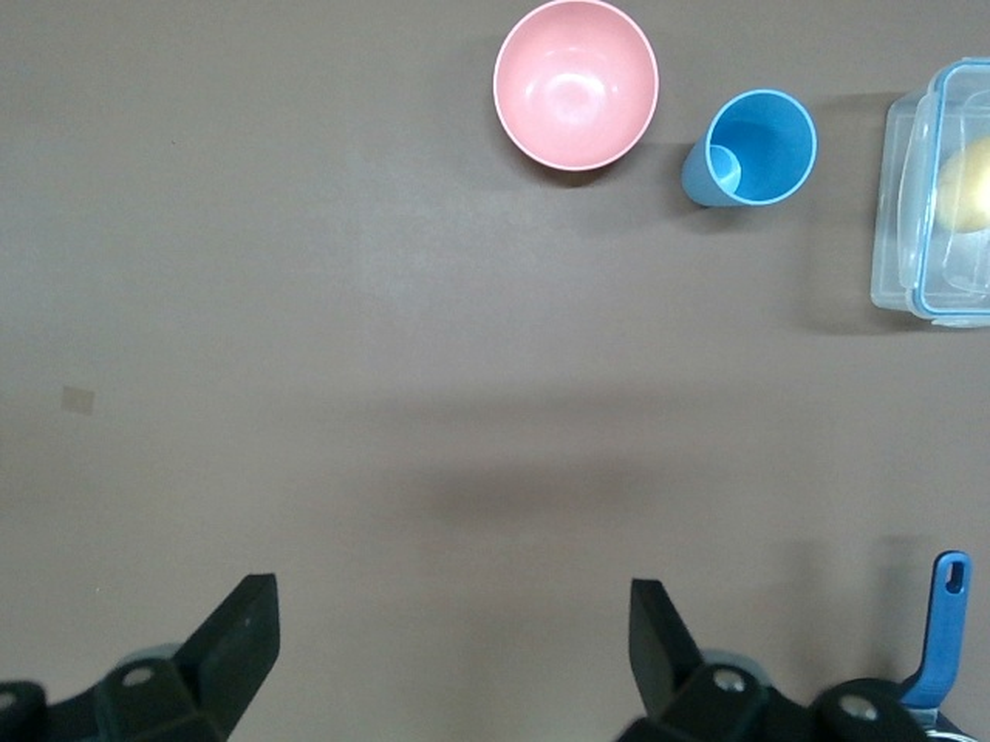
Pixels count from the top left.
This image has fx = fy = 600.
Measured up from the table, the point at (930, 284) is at 0.051 m.
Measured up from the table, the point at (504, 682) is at 0.000 m.
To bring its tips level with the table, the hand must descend 0.412 m.
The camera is 0.567 m above the table.
